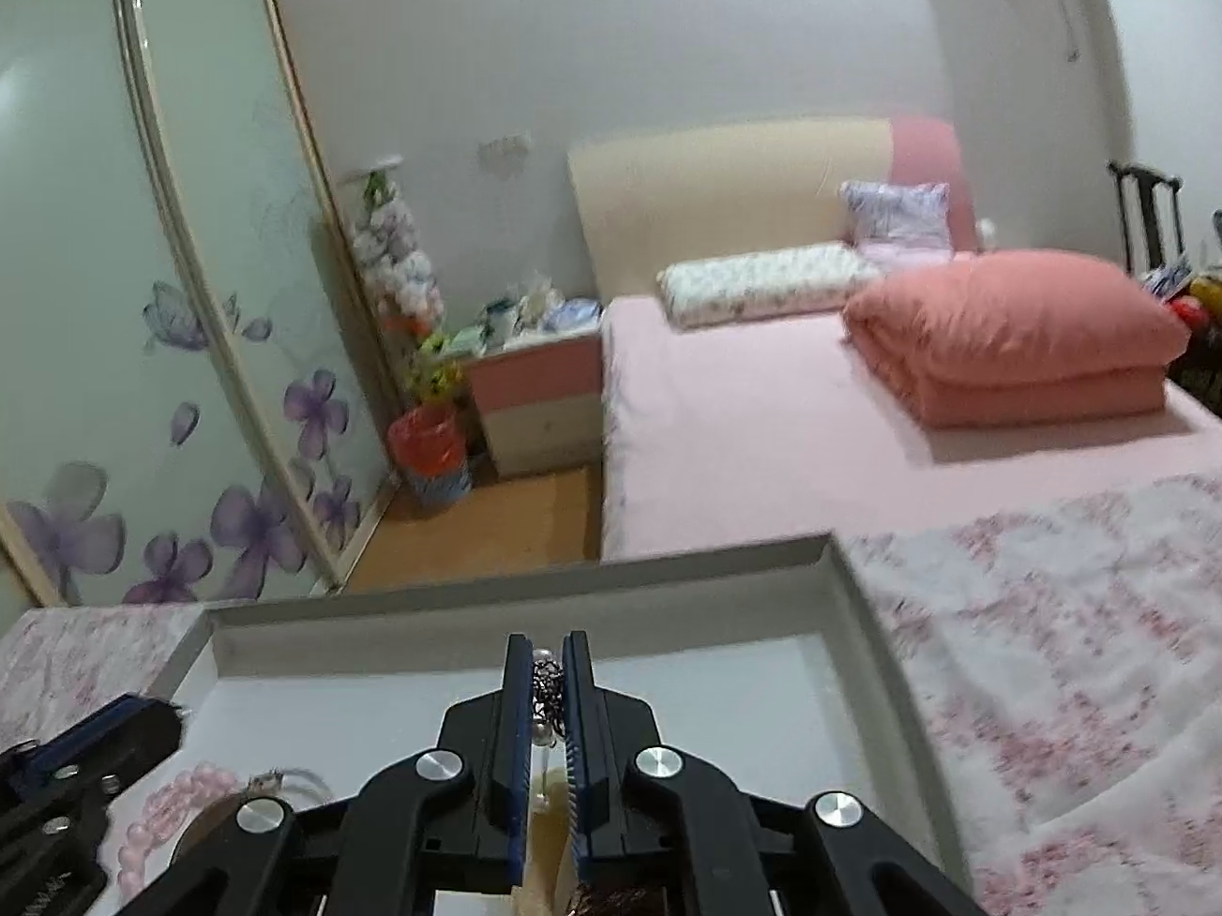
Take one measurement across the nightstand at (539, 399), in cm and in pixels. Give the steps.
Real span: about 46.2 cm
Edges: (530, 334), (550, 470)
Apparent span = sqrt((550 - 530)^2 + (470 - 334)^2) = 137 px
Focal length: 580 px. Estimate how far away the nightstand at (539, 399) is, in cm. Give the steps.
Distance from the camera = focal length * real span / apparent span = 580 * 46.2 / 137 = 195.6 cm
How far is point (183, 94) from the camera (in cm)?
105.2
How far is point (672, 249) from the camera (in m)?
1.784
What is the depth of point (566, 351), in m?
1.732
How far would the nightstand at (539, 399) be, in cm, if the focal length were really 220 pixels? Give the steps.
Distance from the camera = focal length * real span / apparent span = 220 * 46.2 / 137 = 74.2 cm
